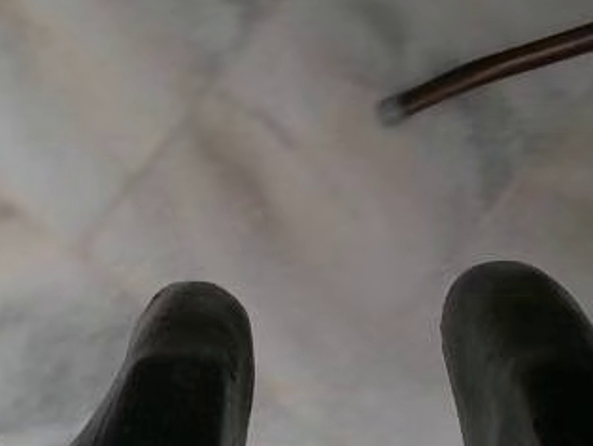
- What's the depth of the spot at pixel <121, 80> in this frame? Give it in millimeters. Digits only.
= 777
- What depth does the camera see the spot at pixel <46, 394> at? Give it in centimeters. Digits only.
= 68.8
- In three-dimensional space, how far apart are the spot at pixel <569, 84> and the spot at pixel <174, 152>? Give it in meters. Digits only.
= 0.378
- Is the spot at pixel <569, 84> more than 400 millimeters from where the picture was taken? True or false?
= True.
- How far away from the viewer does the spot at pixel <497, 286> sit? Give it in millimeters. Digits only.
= 98
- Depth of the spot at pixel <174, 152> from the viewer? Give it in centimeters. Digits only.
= 73.8
